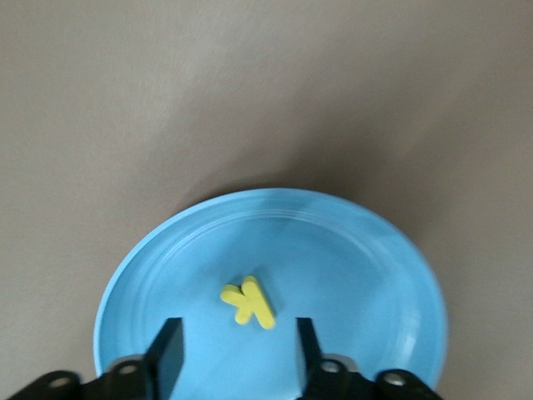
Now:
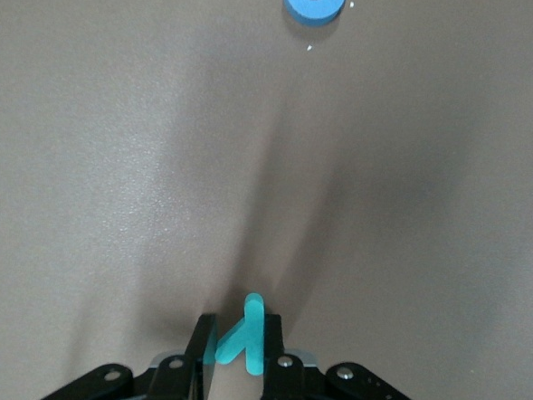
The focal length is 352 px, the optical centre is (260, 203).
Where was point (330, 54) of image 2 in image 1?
out of view
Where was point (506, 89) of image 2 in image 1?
out of view
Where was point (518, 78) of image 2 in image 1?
out of view
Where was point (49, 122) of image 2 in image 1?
out of view
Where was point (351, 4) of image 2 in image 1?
out of view
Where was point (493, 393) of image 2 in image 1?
out of view
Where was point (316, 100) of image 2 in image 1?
out of view
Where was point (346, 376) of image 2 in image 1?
on the gripper
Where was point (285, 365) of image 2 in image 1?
on the gripper
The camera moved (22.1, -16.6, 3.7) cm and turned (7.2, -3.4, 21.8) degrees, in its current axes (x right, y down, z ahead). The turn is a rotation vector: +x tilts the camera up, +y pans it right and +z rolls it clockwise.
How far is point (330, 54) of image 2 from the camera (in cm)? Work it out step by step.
Match in image 1: out of view, so can't triangulate
Depth by eye ≈ 14.6 cm
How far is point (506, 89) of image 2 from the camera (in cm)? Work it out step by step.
Match in image 1: out of view, so can't triangulate
Depth by eye ≈ 15.1 cm
